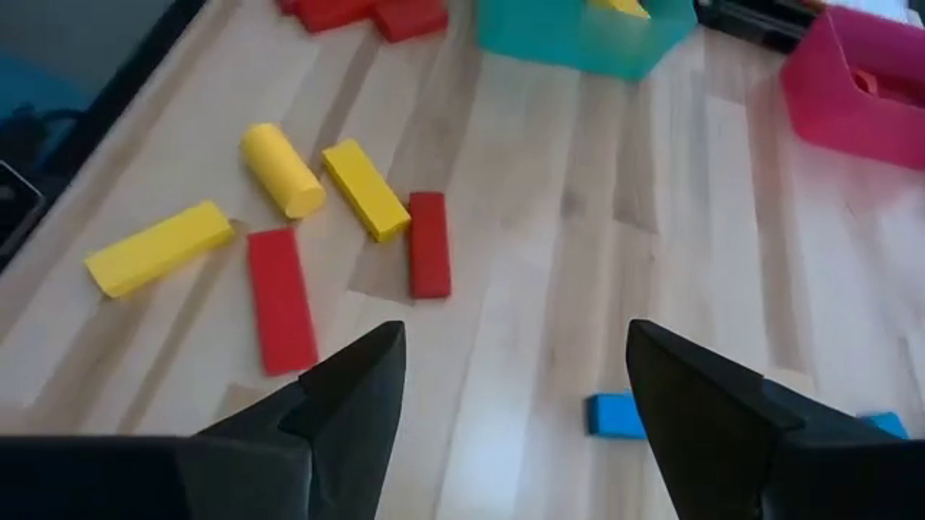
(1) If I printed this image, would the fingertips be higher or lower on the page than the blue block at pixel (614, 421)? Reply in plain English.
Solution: The fingertips are higher in the image.
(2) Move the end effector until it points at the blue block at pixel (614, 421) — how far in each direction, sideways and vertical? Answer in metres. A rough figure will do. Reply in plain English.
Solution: To line the gripper up with the blue block at pixel (614, 421), it should move 0.08 metres to the right and 0.14 metres down.
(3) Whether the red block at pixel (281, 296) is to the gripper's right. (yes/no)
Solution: no
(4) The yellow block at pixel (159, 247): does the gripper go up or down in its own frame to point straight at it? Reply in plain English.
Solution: To aim directly at the yellow block at pixel (159, 247), the end effector must shift, in its own frame, down.
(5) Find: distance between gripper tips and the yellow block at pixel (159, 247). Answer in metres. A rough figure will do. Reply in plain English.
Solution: The distance separating the yellow block at pixel (159, 247) from the fingertips is 0.25 metres.
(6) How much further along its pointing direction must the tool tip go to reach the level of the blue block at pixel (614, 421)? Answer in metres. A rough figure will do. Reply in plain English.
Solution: Measured along the approach axis, the fingertips are short of the blue block at pixel (614, 421) by 0.14 metres.
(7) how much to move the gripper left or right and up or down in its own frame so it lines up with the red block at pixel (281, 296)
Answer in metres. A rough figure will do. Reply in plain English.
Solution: In the gripper's own frame, pointing the fingers straight at the red block at pixel (281, 296) calls for a shift of 0.12 metres to the left and 0.06 metres down.
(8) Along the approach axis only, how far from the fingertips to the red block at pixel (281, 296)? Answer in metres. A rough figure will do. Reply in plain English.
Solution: Depth-wise, along the approach, the red block at pixel (281, 296) lies in front of the fingers by 0.16 metres.
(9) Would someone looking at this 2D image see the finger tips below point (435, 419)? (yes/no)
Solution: No.
